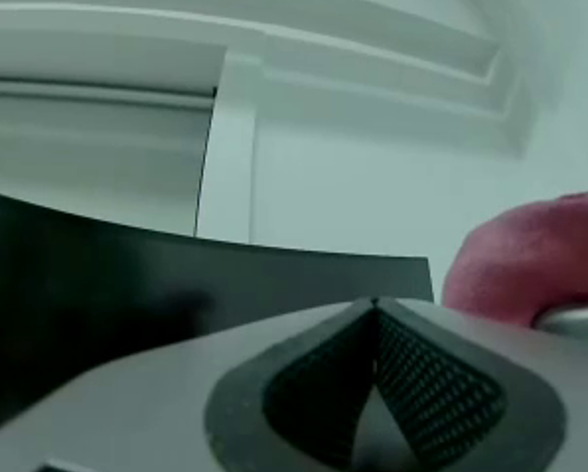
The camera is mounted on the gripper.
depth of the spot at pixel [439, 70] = 826 mm
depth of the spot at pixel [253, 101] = 633 mm
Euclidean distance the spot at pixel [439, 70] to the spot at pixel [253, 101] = 672 mm
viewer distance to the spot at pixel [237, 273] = 268 mm
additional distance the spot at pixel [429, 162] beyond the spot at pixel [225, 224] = 160 mm
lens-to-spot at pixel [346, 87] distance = 724 mm
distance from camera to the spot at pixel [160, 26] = 647 mm
